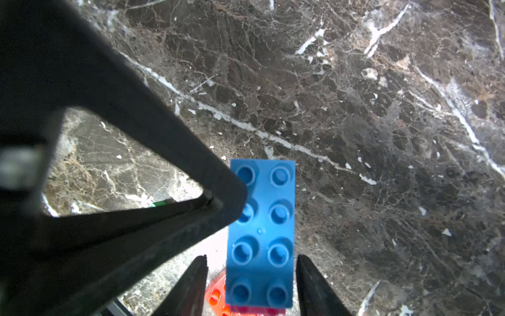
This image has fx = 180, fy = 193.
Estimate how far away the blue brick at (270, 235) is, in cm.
8.5
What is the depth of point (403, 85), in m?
0.184
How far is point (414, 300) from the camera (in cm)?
16.6
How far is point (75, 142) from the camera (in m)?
0.191
